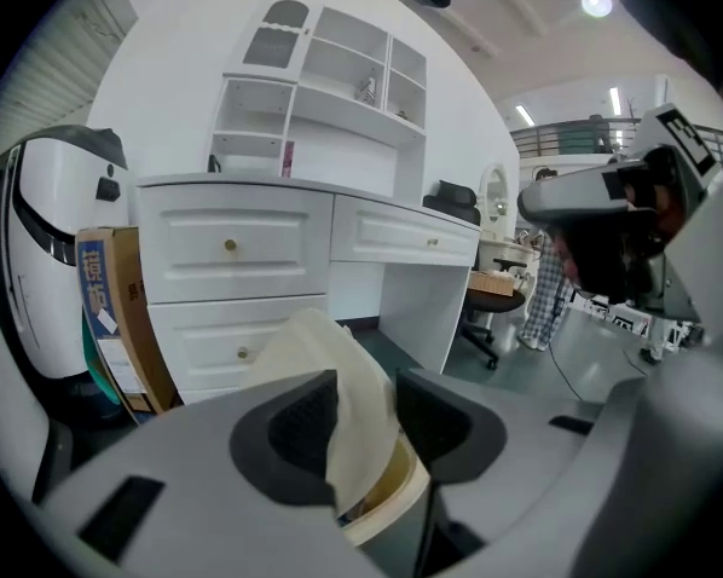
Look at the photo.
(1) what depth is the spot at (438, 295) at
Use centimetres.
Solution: 83.9 centimeters
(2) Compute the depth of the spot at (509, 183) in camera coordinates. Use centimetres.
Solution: 160.1 centimeters
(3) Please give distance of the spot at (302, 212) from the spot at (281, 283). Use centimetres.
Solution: 14.6 centimeters
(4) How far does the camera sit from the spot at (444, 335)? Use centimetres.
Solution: 81.5 centimeters
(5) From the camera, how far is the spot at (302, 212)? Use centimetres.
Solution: 32.3 centimeters
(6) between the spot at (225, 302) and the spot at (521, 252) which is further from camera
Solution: the spot at (521, 252)
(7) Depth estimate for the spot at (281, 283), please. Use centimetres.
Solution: 34.5 centimeters
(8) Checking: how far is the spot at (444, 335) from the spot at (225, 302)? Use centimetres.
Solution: 85.4 centimeters
